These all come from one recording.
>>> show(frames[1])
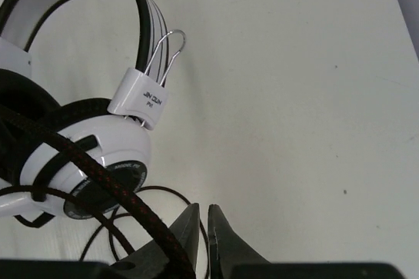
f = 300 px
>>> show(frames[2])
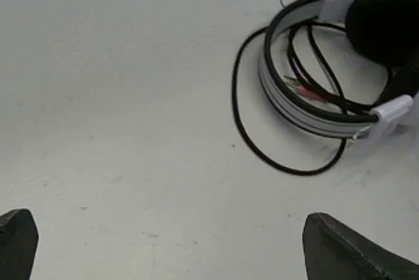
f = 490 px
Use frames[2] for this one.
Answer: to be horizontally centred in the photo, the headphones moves left.
